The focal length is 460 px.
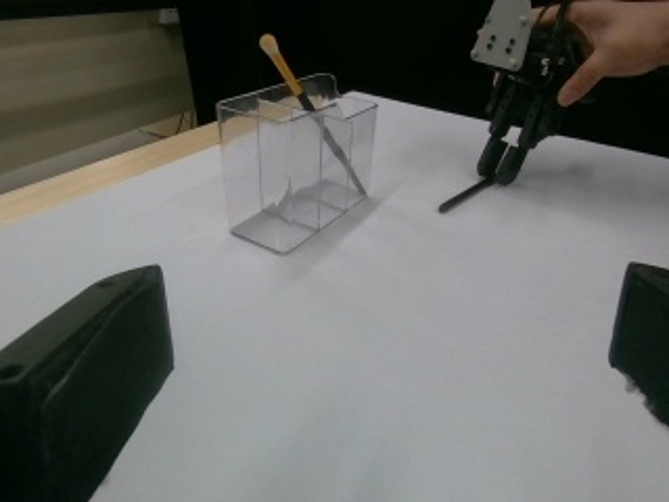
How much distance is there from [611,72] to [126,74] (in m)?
1.638

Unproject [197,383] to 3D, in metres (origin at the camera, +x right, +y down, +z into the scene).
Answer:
(-0.071, 0.069, 0.236)

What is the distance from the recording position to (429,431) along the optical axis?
21.8 cm

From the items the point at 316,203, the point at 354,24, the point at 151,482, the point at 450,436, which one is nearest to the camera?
the point at 151,482

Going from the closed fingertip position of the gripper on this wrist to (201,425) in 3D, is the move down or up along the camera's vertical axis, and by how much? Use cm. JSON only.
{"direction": "down", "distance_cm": 7.5}

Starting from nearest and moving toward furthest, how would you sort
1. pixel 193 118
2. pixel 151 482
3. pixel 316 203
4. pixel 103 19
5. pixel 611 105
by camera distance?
pixel 151 482 < pixel 316 203 < pixel 611 105 < pixel 103 19 < pixel 193 118

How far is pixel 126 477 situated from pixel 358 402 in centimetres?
10.9

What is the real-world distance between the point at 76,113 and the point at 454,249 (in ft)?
5.086

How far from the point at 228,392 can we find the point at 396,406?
0.281 feet

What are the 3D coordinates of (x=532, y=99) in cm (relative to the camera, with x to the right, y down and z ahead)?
(18.8, -14.4, 42.5)

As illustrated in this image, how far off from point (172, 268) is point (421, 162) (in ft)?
0.972

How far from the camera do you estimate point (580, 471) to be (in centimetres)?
20.4

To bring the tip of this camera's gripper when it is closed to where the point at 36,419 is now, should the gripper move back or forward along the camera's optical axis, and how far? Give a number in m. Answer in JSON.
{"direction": "back", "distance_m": 0.061}

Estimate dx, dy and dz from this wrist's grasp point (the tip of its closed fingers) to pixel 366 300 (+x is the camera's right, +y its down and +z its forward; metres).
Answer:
(0.009, 0.025, 0.185)

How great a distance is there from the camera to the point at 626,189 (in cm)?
46.3

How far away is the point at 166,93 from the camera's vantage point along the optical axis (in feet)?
5.846

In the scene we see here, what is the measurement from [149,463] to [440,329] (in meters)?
0.172

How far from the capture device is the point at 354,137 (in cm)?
35.7

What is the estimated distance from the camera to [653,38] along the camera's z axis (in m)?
0.352

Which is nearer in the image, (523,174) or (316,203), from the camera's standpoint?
(316,203)

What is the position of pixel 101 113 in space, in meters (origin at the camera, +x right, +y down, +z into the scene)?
(-0.803, -0.473, 1.578)

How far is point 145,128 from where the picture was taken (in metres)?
1.758

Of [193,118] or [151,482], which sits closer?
[151,482]

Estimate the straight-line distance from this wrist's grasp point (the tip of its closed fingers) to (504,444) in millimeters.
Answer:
149

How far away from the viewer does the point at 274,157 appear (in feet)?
0.979

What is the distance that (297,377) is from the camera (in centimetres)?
24.2

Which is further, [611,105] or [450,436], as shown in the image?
[611,105]
